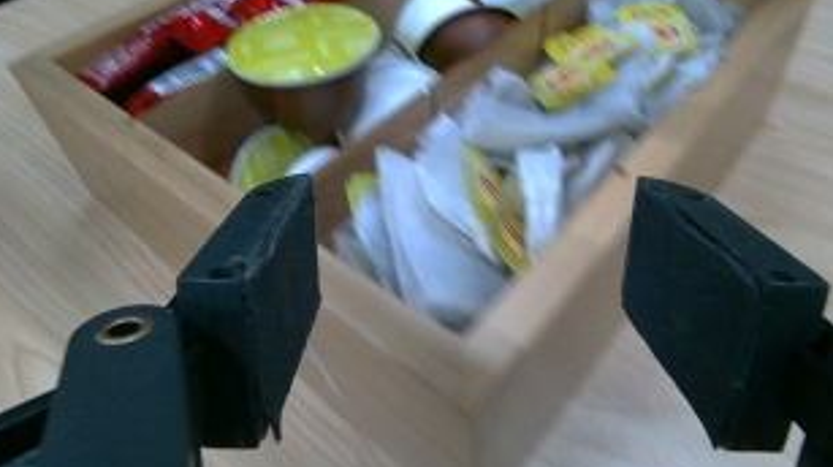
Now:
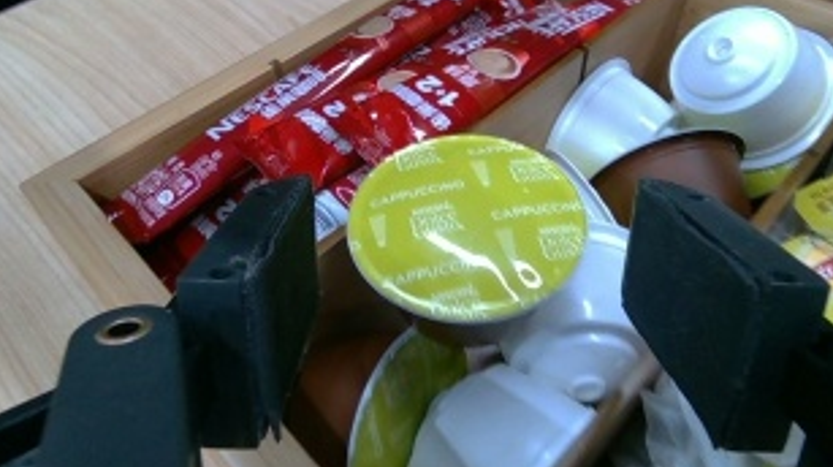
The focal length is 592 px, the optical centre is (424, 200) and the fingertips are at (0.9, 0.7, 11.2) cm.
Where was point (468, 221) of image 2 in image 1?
[301, 40]
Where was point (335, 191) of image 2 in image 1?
[223, 45]
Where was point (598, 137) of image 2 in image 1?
[424, 26]
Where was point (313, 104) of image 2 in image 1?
[216, 4]
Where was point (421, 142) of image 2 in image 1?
[280, 10]
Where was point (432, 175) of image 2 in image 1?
[283, 23]
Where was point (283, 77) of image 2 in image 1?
out of view
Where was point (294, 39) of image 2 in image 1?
out of view
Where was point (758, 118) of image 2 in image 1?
out of view
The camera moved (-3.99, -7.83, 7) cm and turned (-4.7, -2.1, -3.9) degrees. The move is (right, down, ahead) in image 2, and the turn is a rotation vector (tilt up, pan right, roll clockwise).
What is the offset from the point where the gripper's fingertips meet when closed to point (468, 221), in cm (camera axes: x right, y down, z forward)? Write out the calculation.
Same point in image 1: (301, 40)
Lens distortion: small
Corrected for the turn = (301, 40) rotated by (4.7, 2.1, 3.9) degrees = (334, -20)
Disparity in y = -20 − 221 = -241 px
Pixels from centre = -20 − 200 = -220 px
Depth = (focal length × move down − pixels from centre × move ahead) ÷ disparity = (592 × (-7.83) − (-220) × 7) ÷ (-241) = (-4635.36 − (-1540)) ÷ (-241) = -3095.36 ÷ (-241) = 12.8 cm
Right of the camera = (x − centre x) × depth ÷ focal length = (468 − 424) × 12.8 ÷ 592 = 1.0 cm
Down from the camera = (y − centre y) × depth ÷ focal length = (221 − 200) × 12.8 ÷ 592 = 0.5 cm
From the fingertips = (right, down, depth) − fingertips = (1.0, 0.5, 12.8) − (0.9, 0.7, 11.2) = (0.1, -0.2, 1.6) cm
Would the fingertips close on that exact spot? no
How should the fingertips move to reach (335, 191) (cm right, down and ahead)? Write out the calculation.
Same point in image 1: (223, 45)
Lens distortion: small
Corrected for the turn = (223, 45) rotated by (4.7, 2.1, 3.9) degrees = (255, -19)
Disparity in y = -19 − 191 = -210 px
Pixels from centre = -19 − 200 = -219 px
Depth = (focal length × move down − pixels from centre × move ahead) ÷ disparity = (592 × (-7.83) − (-219) × 7) ÷ (-210) = (-4635.36 − (-1533)) ÷ (-210) = -3102.36 ÷ (-210) = 14.8 cm
Right of the camera = (x − centre x) × depth ÷ focal length = (335 − 424) × 14.8 ÷ 592 = -2.2 cm
Down from the camera = (y − centre y) × depth ÷ focal length = (191 − 200) × 14.8 ÷ 592 = -0.2 cm
From the fingertips = (right, down, depth) − fingertips = (-2.2, -0.2, 14.8) − (0.9, 0.7, 11.2) = (-3.1, -0.9, 3.6) cm
Would the fingertips close on that exact spot? no
